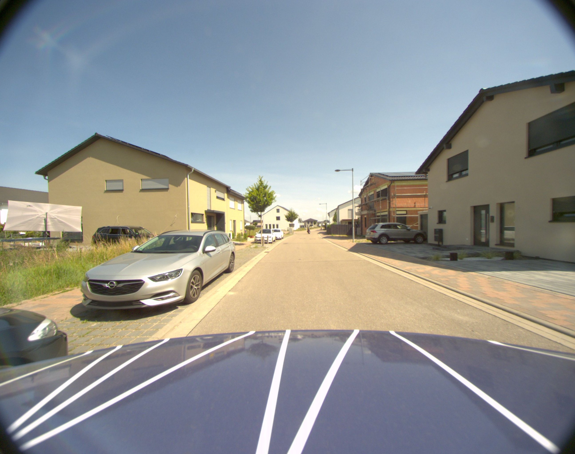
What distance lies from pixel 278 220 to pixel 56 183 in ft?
200

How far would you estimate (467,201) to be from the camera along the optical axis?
11.0 meters

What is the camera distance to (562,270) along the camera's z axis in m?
6.32

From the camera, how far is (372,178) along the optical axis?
2523 cm

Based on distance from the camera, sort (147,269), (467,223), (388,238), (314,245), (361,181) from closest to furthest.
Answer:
(147,269) < (467,223) < (388,238) < (314,245) < (361,181)

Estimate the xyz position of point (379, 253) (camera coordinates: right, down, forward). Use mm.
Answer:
(4946, 1346, 11051)

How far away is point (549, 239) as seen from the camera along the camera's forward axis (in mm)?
7388

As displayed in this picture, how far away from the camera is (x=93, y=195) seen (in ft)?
52.6

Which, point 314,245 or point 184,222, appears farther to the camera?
point 314,245

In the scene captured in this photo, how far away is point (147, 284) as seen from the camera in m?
3.36

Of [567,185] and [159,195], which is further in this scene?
[159,195]

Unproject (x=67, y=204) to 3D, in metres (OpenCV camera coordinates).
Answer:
(-17.78, -2.03, 16.25)

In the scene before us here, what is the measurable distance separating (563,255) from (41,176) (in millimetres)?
31187

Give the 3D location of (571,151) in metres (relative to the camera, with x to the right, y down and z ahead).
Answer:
(9.46, -2.62, 6.76)

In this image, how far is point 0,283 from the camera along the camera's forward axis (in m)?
4.20

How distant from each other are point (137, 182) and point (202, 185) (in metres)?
4.76

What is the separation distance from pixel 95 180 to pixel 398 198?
86.7 feet

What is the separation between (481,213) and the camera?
1029cm

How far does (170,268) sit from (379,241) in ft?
47.7

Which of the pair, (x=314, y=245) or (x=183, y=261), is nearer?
(x=183, y=261)

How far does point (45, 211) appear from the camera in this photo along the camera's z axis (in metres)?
13.8

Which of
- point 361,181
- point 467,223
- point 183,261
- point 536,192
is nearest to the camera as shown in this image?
point 183,261

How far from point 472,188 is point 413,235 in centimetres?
517
